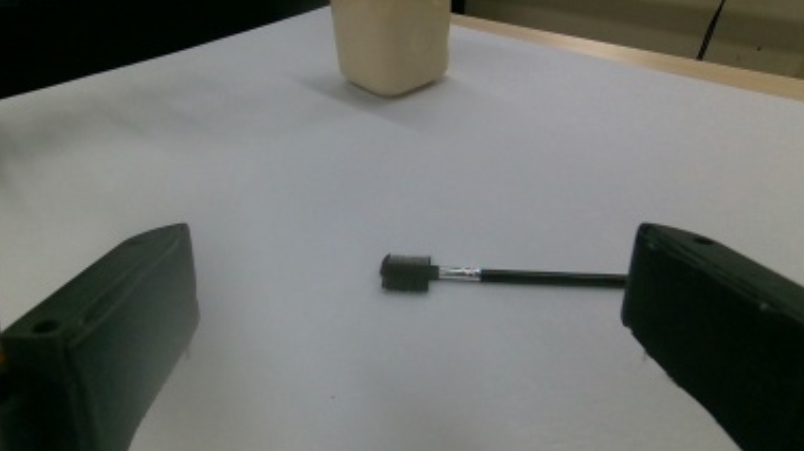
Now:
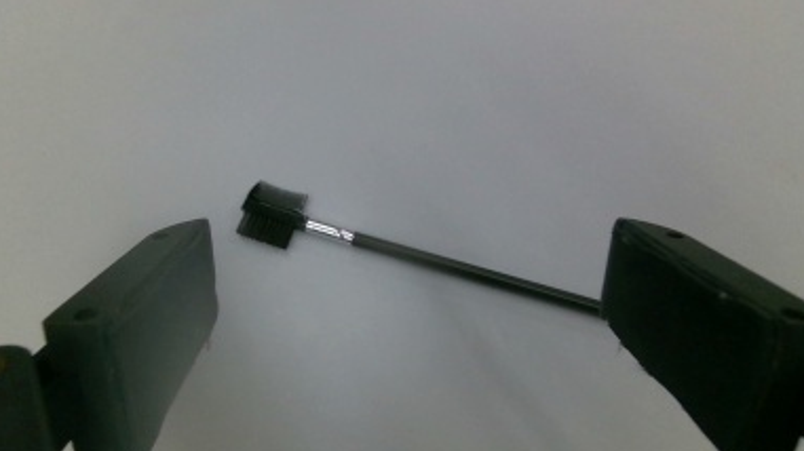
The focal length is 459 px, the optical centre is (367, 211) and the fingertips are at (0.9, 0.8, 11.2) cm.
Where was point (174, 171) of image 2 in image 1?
[315, 261]
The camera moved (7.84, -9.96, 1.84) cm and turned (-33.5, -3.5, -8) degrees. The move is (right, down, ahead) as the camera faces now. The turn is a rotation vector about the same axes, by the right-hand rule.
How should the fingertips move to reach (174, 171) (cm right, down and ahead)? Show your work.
Same point in image 1: (315, 261)
Lens distortion: small
Without the rotation = (315, 261) rotated by (33.5, 3.5, 8) degrees = (353, -31)
Parallax in y = -31 − 171 = -202 px
Pixels from centre = -31 − 211 = -242 px
Depth = (focal length × move down − pixels from centre × move ahead) / parallax = (459 × (-9.96) − (-242) × 1.84) / (-202) = (-4571.64 − (-445.28)) / (-202) = -4126.36 / (-202) = 20.4 cm
Right of the camera = (x − centre x) × depth / focal length = (174 − 367) × 20.4 / 459 = -8.6 cm
Down from the camera = (y − centre y) × depth / focal length = (171 − 211) × 20.4 / 459 = -1.8 cm
Offset = (right, down, depth) − fingertips = (-8.6, -1.8, 20.4) − (0.9, 0.8, 11.2) = (-9.5, -2.6, 9.2) cm
Between the fingers? no
